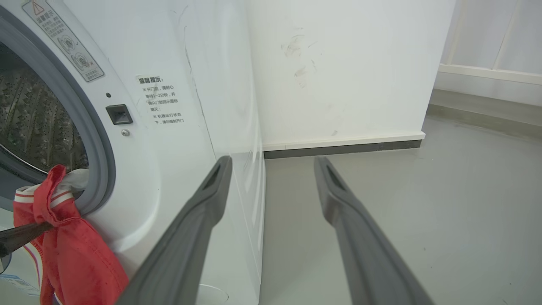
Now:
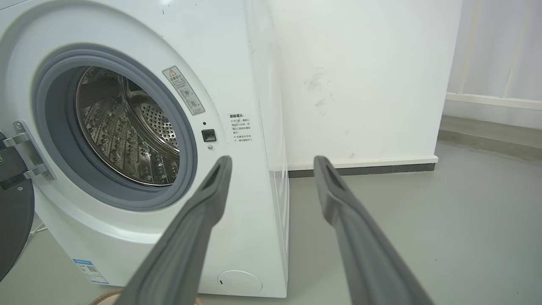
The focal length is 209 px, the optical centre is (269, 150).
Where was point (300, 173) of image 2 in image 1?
[278, 153]
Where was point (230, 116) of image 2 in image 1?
[140, 81]
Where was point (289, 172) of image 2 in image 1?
[265, 152]
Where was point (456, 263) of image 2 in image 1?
[446, 252]
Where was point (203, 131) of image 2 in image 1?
[109, 108]
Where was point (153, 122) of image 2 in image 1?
hidden
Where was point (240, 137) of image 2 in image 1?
[164, 117]
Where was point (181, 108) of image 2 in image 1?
[67, 70]
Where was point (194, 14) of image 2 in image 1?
out of view
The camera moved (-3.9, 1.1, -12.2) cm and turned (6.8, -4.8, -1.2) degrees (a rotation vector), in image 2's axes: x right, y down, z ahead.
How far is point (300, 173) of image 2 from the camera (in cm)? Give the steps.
Same point in image 1: (278, 153)
Lens distortion: small
Without the rotation = (278, 153) rotated by (-6.8, 4.8, 1.2) degrees = (295, 178)
Parallax in x = 295 - 300 = -5 px, too small to triangulate
Depth by eye ~ 106.4 cm
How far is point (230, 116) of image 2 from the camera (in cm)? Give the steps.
Same point in image 1: (140, 81)
Lens distortion: small
Without the rotation = (140, 81) rotated by (-6.8, 4.8, 1.2) degrees = (168, 108)
Parallax in x = 168 - 230 = -62 px
Pixels from centre = 168 - 269 = -101 px
Depth = (focal length * move right - pixels from centre * move ahead) / parallax = (209 * (-3.9) - (-101) * (-12.2)) / (-62) = (-815.1 - 1232.2) / (-62) = -2047.3 / (-62) = 33.0 cm
